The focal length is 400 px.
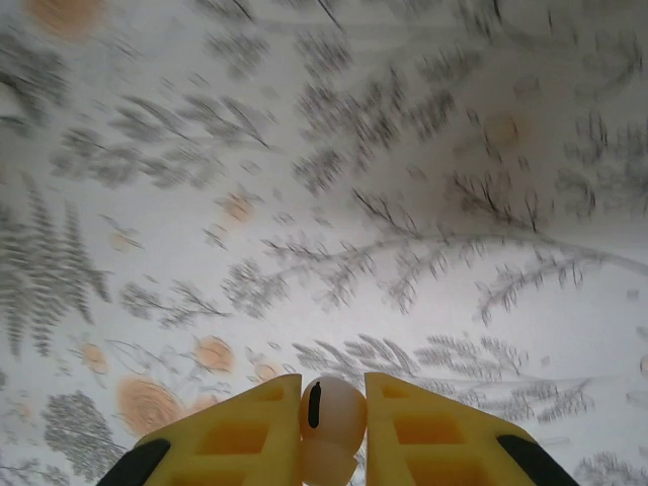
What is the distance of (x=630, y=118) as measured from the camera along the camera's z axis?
0.360ft

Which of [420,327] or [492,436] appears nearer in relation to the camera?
[492,436]

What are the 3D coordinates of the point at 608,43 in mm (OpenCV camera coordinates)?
(77, -55, 107)

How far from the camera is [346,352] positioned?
0.514ft

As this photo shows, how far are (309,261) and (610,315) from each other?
4.00 inches

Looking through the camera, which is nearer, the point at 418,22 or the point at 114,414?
the point at 418,22

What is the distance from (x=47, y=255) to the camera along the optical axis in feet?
0.63

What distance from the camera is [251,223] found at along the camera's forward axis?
15.4 centimetres

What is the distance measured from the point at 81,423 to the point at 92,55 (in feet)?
0.63

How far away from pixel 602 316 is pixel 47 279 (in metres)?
0.24

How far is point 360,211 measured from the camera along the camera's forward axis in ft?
0.46

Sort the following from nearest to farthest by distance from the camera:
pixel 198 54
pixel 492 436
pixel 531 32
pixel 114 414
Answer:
pixel 492 436 < pixel 531 32 < pixel 198 54 < pixel 114 414

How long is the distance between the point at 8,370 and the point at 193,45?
8.49 inches

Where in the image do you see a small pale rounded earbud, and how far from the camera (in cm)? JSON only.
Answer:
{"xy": [340, 403], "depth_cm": 8.3}

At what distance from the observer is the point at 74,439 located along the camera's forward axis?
0.23 m

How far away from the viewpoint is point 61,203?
180mm

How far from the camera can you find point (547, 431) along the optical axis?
141 mm

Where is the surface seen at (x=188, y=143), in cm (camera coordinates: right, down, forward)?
(-5.4, -3.9, 15.3)
